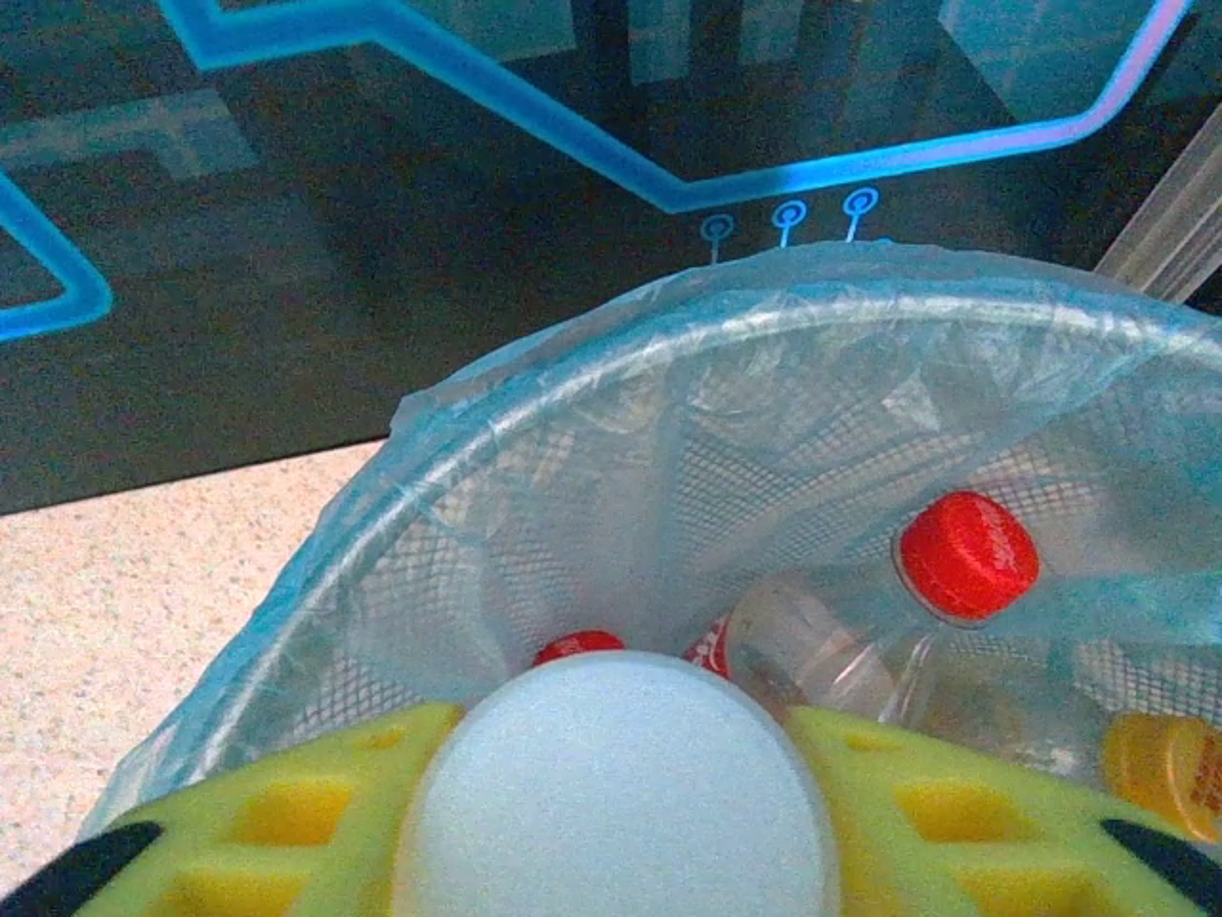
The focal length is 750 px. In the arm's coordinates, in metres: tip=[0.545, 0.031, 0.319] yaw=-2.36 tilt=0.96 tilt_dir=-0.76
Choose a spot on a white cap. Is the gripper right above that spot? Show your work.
White cap: pixel (617, 784)
Going straight down, the gripper lands at: (625, 744)
Offset right in the picture ~ 0.001 m
Offset up in the picture ~ -0.008 m
Picture right, in the arm's axes = (cos(yaw), sin(yaw)) = (cos(-2.36), sin(-2.36)) = (-0.710, -0.704)
Picture up, in the arm's axes = (-sin(yaw), cos(yaw)) = (0.704, -0.710)
Move = offset right * picture right + offset up * picture up = 0.001 * (-0.710, -0.704) + (-0.008) * (0.704, -0.710) = (-0.006, 0.005) m
Goal = tip + move = (0.545, 0.031) + (-0.006, 0.005) = (0.539, 0.036) m
Length of the move = sqrt((-0.006)**2 + 0.005**2) = 0.008 m
Lined up (within 0.02 m)? 0.008 < 0.02, so yes
